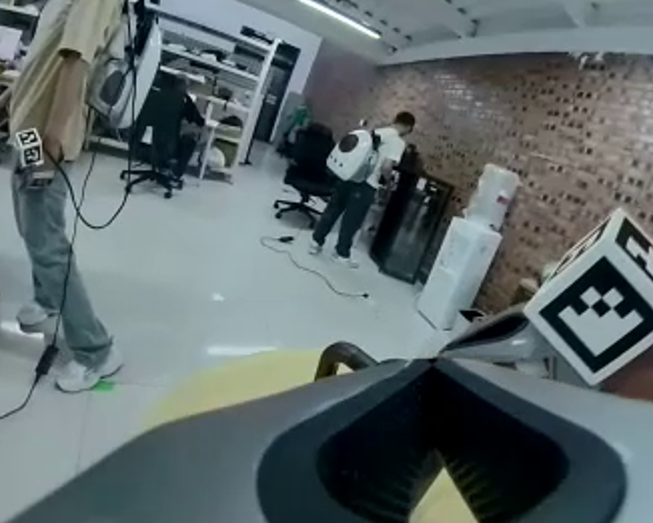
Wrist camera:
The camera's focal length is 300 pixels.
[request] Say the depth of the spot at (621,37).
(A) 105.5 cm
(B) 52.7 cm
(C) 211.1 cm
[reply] (A)
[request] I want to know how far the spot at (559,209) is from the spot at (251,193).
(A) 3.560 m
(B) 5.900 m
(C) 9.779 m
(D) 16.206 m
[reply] (A)
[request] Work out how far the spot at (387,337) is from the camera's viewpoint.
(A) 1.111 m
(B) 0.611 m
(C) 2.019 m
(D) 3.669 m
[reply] (C)
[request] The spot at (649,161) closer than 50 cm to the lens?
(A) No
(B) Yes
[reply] (A)
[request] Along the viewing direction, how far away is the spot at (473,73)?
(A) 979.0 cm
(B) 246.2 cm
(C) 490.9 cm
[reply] (B)
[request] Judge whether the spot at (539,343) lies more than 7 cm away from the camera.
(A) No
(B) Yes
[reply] (B)
